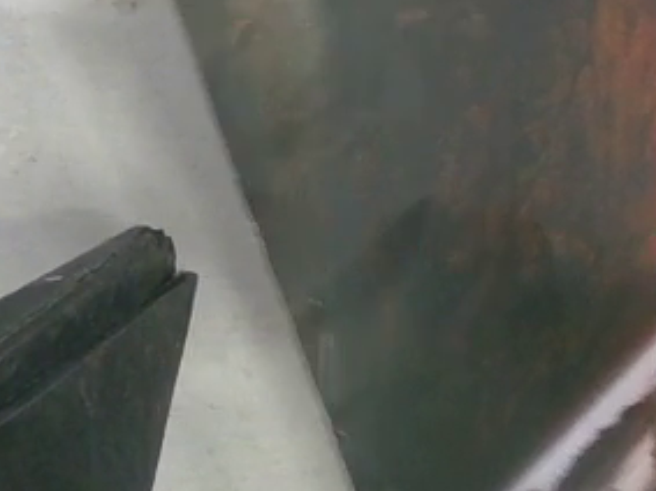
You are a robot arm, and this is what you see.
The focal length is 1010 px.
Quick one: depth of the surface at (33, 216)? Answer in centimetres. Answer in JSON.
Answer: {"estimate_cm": 18.2}
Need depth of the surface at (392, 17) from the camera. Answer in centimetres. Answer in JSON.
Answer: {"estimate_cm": 16.7}
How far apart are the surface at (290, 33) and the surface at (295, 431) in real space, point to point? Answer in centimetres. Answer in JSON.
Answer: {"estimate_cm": 9.8}
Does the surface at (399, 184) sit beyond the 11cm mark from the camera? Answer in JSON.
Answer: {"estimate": true}
